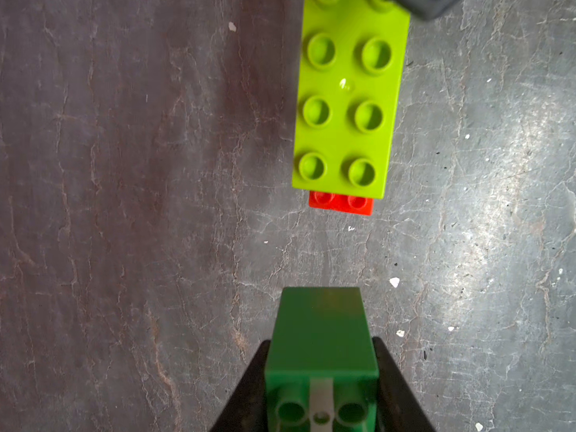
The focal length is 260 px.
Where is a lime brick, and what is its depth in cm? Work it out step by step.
Location: (356, 27)
Opposite edges: (299, 78), (399, 86)
Size in the image = √((399 − 299)² + (86 − 78)²) = 100 px
Real size ≈ 3.0 cm
Distance from the camera = focal length × real size ÷ size in the image = 260 × 3.0 ÷ 100 = 7.8 cm
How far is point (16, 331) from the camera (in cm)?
32.7
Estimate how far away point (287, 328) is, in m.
0.085
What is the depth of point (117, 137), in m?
0.249
